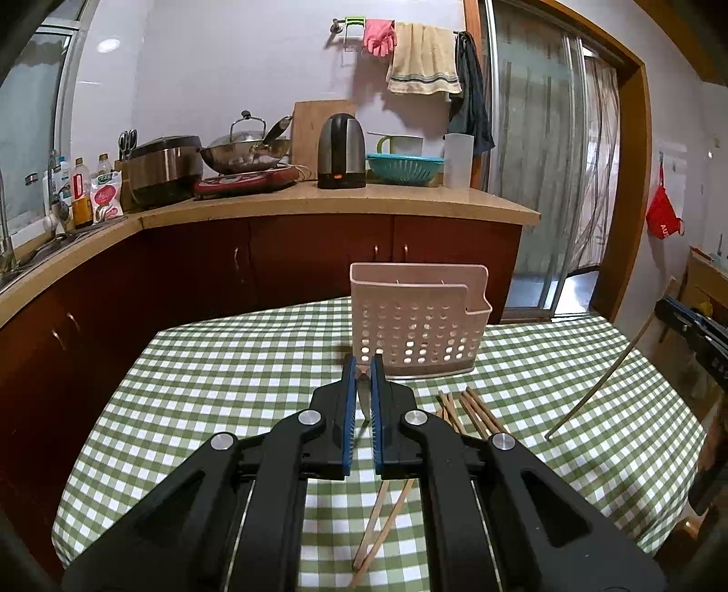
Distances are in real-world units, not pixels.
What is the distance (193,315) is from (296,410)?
0.635 meters

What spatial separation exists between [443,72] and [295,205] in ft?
2.781

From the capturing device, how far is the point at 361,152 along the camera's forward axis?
761mm

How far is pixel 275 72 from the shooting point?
88.3 cm

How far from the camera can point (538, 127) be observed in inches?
48.05

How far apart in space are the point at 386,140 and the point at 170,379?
95.5 cm

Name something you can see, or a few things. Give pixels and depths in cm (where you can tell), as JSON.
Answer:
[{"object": "pink perforated utensil holder", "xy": [419, 337], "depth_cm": 34.5}, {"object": "green checked table", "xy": [228, 374], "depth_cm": 36.9}, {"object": "wooden chopstick", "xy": [363, 401]}]

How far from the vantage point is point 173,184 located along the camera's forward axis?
0.704m

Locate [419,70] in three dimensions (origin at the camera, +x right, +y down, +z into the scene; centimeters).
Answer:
(22.2, -88.6, 83.6)

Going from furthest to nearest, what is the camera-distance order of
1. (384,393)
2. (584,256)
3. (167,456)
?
(584,256), (167,456), (384,393)

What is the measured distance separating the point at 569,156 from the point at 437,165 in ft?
3.622

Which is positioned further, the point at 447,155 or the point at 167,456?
the point at 447,155

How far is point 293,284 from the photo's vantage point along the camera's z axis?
0.728 meters

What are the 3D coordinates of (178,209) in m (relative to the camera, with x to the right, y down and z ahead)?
(-0.501, -0.230, 0.617)

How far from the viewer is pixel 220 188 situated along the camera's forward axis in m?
0.688

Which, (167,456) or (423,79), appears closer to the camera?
(167,456)

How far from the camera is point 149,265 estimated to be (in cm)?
67.6

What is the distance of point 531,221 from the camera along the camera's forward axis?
2.097ft
